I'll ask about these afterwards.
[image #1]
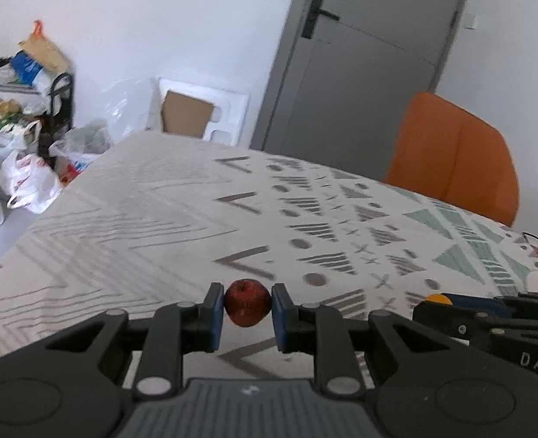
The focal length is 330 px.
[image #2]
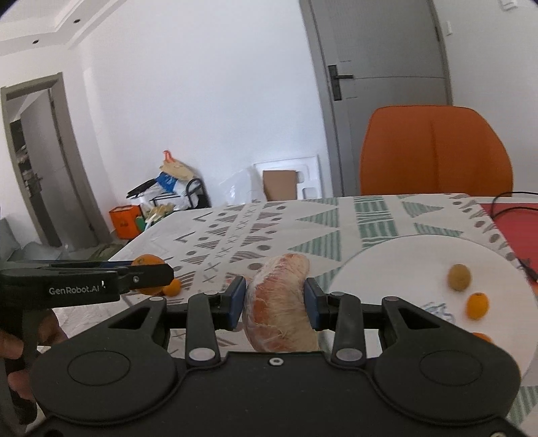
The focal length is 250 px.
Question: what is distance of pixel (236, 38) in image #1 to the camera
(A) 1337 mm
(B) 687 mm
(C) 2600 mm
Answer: A

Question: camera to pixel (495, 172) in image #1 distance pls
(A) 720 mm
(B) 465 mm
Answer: A

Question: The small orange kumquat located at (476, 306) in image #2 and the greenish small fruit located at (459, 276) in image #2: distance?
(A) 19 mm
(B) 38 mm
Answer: B

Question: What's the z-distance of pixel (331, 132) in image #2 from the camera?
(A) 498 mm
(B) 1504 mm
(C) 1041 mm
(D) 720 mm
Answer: B

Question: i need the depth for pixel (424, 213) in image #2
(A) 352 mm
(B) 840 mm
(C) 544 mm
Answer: A

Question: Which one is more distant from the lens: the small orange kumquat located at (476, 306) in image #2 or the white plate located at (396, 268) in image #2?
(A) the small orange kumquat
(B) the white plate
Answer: B

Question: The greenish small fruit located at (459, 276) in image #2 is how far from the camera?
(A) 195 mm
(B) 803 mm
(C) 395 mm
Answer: A

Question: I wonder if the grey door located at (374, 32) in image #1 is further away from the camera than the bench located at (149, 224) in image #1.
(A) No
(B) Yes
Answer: B

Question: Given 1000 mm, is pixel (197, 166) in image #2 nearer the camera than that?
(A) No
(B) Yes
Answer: A

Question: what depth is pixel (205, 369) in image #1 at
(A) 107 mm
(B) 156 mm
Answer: B

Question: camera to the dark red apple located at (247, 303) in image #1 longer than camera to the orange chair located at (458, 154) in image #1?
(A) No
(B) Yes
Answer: A

